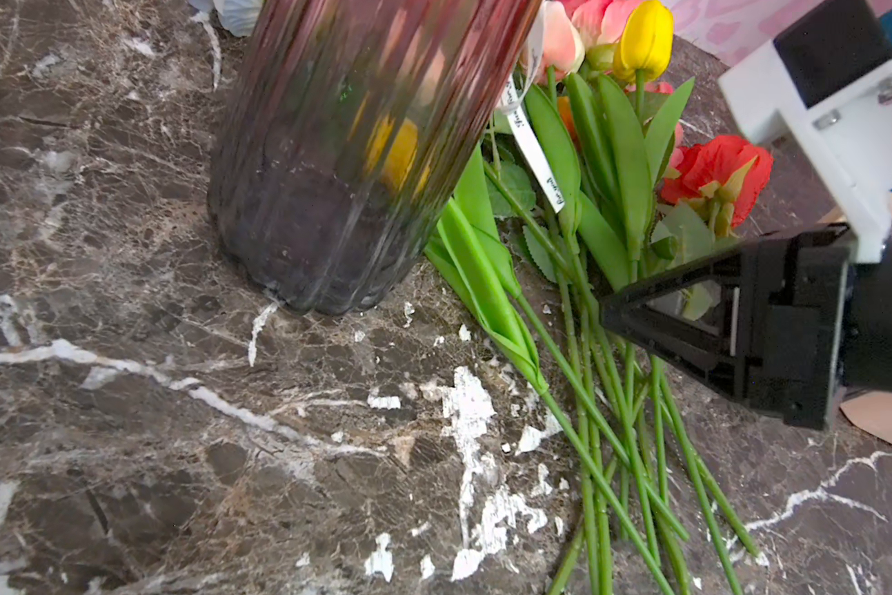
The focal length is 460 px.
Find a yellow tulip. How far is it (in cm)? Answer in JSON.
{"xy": [647, 36], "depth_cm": 30.0}
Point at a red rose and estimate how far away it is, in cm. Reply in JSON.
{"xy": [716, 159], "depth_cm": 38.0}
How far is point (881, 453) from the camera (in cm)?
43.6
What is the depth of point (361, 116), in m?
0.14
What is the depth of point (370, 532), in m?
0.21
